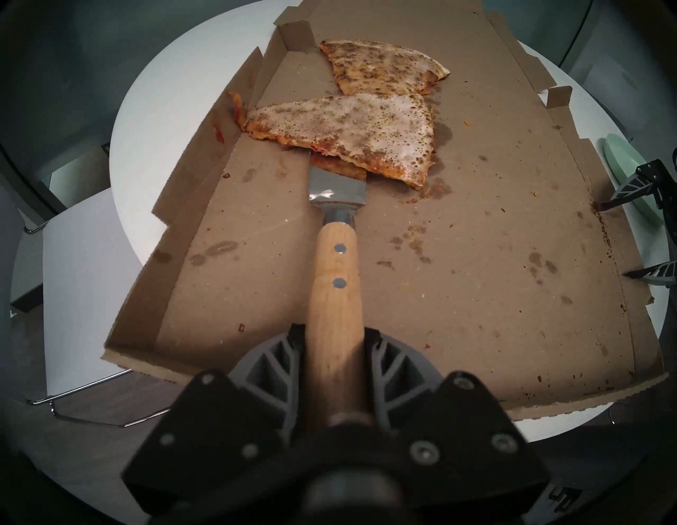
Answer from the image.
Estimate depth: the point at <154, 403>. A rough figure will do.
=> About 74 centimeters.
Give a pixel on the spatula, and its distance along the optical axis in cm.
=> <334, 257>, 14 centimeters
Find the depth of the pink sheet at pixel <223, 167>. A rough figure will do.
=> I don't see any pink sheet in this image.
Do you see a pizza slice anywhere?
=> Yes.
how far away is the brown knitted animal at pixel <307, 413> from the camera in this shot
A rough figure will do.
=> I don't see any brown knitted animal in this image.
